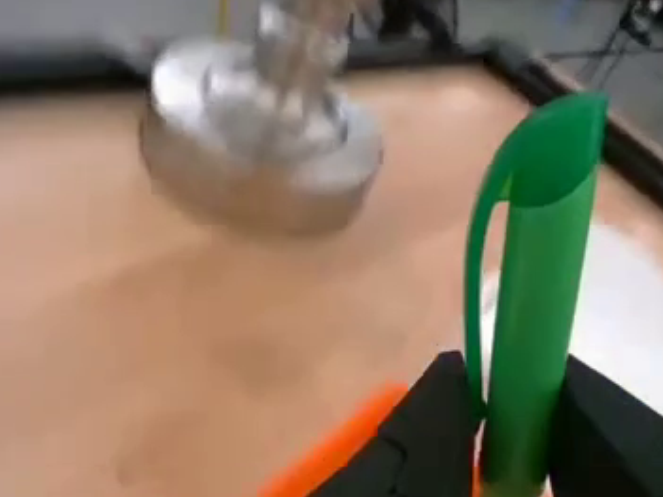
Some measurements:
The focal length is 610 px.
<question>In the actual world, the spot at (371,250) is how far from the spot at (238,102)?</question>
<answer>Roughly 10.1 centimetres.</answer>
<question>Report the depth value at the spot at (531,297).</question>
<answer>Roughly 8.3 centimetres.</answer>
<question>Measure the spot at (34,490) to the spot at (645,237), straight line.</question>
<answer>Roughly 46.3 centimetres.</answer>
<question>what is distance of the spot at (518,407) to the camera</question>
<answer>Roughly 8.4 centimetres.</answer>
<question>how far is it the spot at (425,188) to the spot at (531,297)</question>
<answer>Roughly 33.1 centimetres.</answer>
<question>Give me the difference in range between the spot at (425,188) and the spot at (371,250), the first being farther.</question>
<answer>Roughly 7.1 centimetres.</answer>
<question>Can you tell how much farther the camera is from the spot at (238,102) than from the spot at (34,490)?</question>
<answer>Roughly 11.6 centimetres.</answer>
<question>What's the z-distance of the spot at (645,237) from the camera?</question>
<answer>Roughly 48.4 centimetres.</answer>
